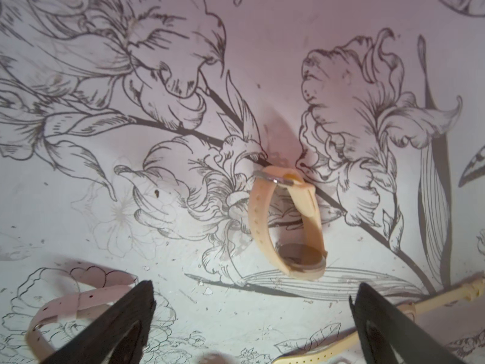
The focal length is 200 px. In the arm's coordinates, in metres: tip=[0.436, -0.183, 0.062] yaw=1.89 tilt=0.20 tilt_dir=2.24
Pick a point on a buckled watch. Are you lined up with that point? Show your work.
Buckled watch: pixel (288, 227)
Going straight down, the gripper lands at: (241, 229)
Error right in the image ≈ 0.033 m
Error up in the image ≈ -0.002 m
Image right, in the arm's axes = (cos(yaw), sin(yaw)) = (cos(1.89), sin(1.89)) = (-0.314, 0.949)
Image up, in the arm's axes = (-sin(yaw), cos(yaw)) = (-0.949, -0.314)
Move = error right * image right + error up * image up = 0.033 * (-0.314, 0.949) + (-0.002) * (-0.949, -0.314) = (-0.008, 0.032) m
Goal = tip + move = (0.436, -0.183) + (-0.008, 0.032) = (0.428, -0.151) m
Length of the move = sqrt((-0.008)^2 + 0.032^2) = 0.033 m
Lined up (within 0.02 m)? 0.033 >= 0.02, so no
